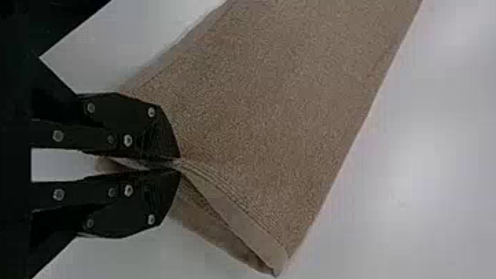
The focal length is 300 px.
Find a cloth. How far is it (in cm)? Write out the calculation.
Position in the image: (264, 84)
Opposite edges: (170, 51), (350, 141)
Span in pixels = sqrt((350 - 170)^2 + (141 - 51)^2) = 201 px
Physical span: about 16.8 cm
Depth = focal length * physical span / span in pixels = 300 * 16.8 / 201 = 25.1 cm
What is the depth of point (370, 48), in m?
0.307
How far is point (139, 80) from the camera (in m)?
0.213
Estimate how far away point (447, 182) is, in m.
0.331
